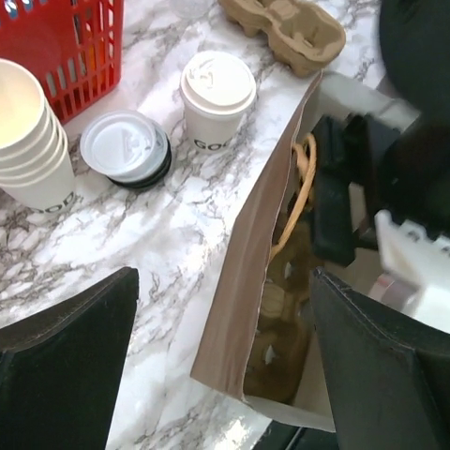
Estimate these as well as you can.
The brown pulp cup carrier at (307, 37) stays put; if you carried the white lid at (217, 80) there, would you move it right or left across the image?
Right
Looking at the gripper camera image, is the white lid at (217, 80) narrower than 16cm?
Yes
